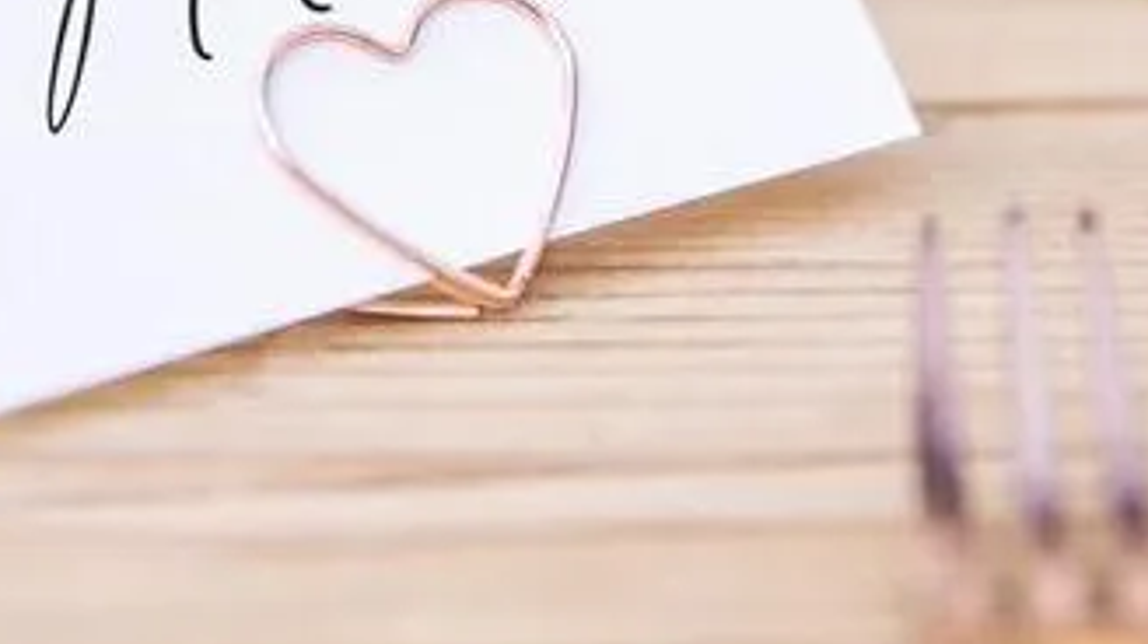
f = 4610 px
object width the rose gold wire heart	2.4 cm
